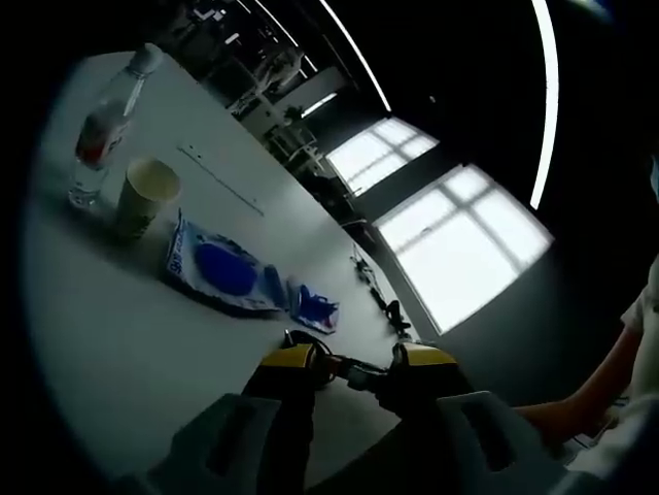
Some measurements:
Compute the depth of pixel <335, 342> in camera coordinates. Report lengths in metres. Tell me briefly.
The range from the camera to pixel <335, 342> is 0.458 metres.
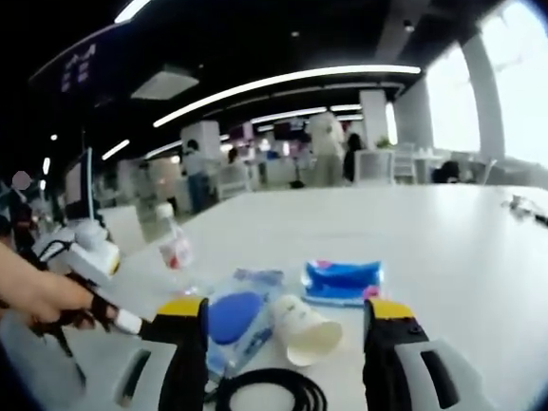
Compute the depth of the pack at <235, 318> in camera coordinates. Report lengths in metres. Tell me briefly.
The range from the camera to the pack at <235, 318> is 0.261 metres.
